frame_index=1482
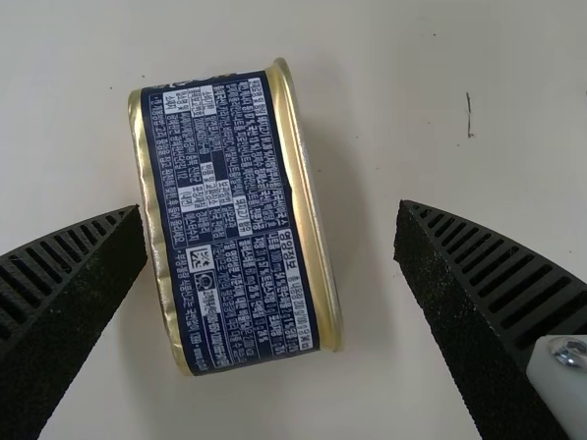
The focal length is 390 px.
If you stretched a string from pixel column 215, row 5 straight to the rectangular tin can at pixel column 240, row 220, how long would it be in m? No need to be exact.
0.12
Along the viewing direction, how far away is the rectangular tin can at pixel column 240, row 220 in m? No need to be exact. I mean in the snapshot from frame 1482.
0.11
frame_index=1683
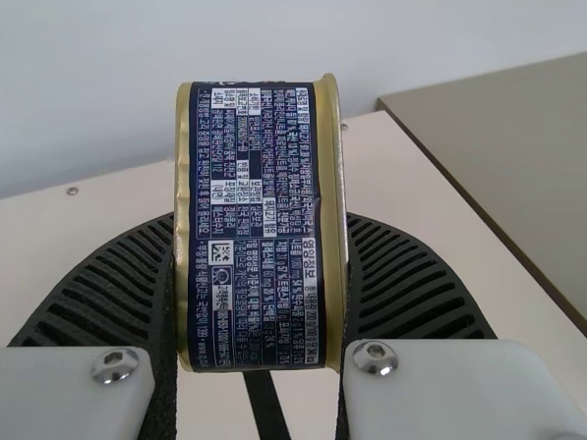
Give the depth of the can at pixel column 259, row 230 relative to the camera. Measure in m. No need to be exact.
0.10
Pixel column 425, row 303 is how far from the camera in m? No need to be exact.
0.08
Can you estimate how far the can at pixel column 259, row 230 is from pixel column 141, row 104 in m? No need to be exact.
0.50
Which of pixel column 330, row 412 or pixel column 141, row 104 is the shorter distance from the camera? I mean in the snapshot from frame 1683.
pixel column 330, row 412
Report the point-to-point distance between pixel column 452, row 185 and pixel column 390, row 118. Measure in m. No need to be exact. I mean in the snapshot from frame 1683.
0.15
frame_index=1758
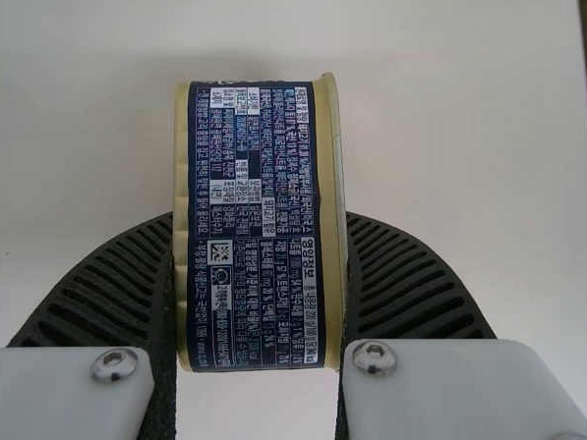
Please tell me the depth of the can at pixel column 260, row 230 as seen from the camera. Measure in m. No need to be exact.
0.10
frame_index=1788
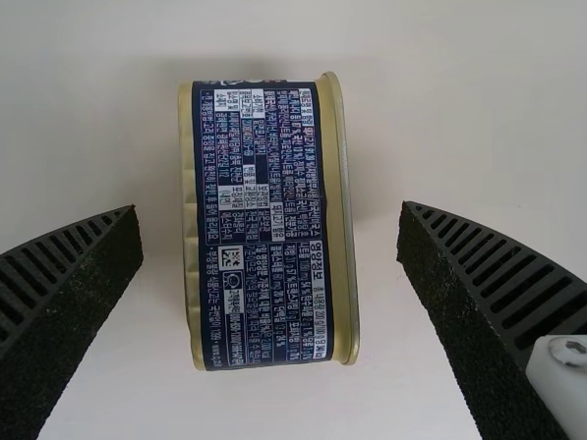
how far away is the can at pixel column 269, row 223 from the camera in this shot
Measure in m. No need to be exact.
0.12
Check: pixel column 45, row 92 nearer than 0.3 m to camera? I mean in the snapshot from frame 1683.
No
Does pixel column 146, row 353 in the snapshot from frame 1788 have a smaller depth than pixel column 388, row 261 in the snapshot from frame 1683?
No
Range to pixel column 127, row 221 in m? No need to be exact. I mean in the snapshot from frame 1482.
0.12
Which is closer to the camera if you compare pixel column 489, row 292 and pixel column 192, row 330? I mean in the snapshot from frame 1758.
pixel column 192, row 330
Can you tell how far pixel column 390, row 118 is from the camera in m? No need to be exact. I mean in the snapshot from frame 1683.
0.60
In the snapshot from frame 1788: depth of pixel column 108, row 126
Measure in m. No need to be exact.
0.16
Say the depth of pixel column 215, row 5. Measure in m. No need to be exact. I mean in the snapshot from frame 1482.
0.18
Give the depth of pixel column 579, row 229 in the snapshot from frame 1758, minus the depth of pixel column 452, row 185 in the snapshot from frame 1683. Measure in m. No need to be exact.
-0.31
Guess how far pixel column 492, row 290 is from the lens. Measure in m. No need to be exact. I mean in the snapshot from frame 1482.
0.08
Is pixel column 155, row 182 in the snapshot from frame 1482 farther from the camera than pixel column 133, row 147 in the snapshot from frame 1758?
No
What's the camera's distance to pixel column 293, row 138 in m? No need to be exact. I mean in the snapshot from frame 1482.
0.12
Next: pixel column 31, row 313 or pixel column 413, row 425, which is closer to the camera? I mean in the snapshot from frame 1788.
pixel column 31, row 313
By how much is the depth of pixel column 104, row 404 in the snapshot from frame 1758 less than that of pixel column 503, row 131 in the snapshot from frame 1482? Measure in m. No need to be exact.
0.13
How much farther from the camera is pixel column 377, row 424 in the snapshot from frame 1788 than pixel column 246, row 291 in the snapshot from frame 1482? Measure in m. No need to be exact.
0.06
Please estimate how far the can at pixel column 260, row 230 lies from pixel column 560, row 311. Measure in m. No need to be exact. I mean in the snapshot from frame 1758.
0.19
